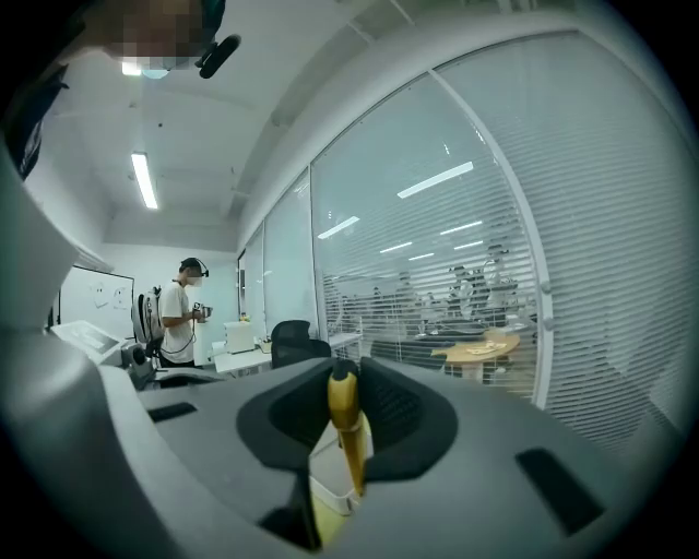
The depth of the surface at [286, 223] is 1.42m.
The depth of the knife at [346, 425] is 0.08m.
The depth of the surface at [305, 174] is 1.26m.
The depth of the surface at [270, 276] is 1.65m.
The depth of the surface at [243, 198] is 2.74m.
